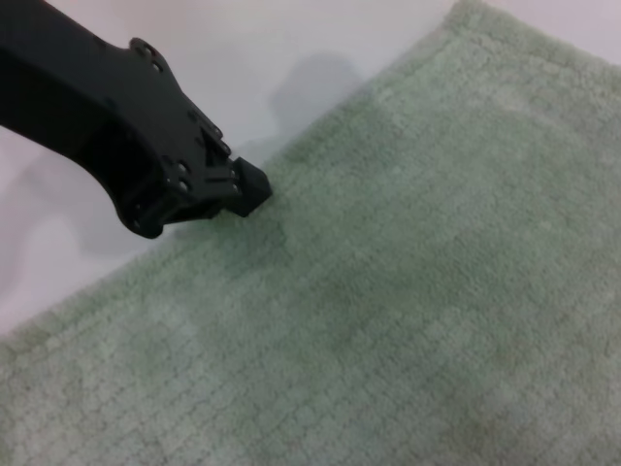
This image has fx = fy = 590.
### Which is farther from the spot the photo was taken from, point (565,279) or point (455,100)? Answer in JSON.
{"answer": "point (455,100)"}

### Which is nearer to us in this shot, point (262,449) or point (509,232)? Answer in JSON.
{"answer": "point (262,449)"}

### the camera and point (247,226) less than 50 centimetres apart? Answer in JSON.
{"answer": true}

### Checking: how far is point (572,192) from my camera right now, in cm? Answer in JSON.
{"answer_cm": 27.0}

